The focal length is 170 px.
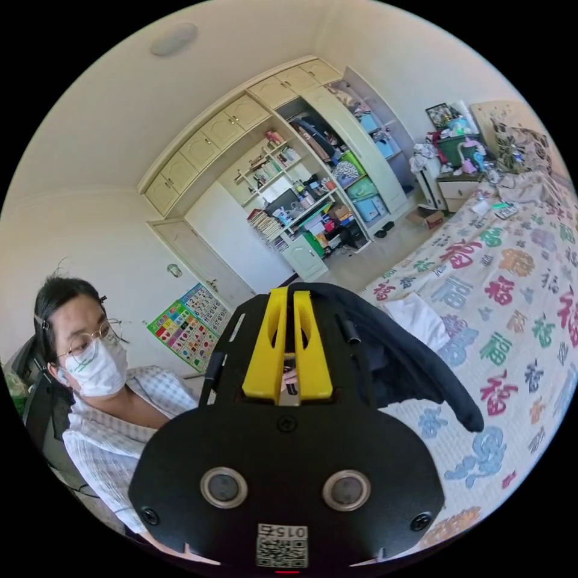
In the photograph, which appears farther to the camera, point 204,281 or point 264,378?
point 204,281

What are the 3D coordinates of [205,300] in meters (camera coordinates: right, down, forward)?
(-0.982, 0.092, 1.889)

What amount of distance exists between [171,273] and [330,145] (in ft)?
8.39

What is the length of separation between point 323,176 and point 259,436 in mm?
2689

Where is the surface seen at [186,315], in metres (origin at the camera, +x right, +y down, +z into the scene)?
(-1.006, 0.221, 1.511)

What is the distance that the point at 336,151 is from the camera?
5.906ft

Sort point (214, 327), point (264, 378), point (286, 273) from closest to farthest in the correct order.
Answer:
point (264, 378), point (214, 327), point (286, 273)

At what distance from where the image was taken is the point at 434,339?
392 millimetres

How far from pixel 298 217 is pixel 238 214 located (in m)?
1.14

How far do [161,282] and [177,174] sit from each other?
1.65 m

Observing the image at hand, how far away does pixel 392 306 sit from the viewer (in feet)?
1.83

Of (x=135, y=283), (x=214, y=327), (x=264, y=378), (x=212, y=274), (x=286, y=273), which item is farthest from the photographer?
(x=286, y=273)

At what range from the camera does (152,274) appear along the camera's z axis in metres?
1.38

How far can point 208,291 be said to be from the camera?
6.788ft

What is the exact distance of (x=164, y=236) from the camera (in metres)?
1.84

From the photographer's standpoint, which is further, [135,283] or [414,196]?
[414,196]

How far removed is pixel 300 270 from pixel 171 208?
2202mm

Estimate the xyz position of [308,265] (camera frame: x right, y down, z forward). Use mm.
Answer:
(319, -409, 2450)

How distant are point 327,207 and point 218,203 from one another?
1806 mm

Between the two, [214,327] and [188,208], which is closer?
[214,327]

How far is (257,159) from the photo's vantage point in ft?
7.07

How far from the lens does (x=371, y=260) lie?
189.8cm

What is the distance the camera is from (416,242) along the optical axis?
1.48 metres
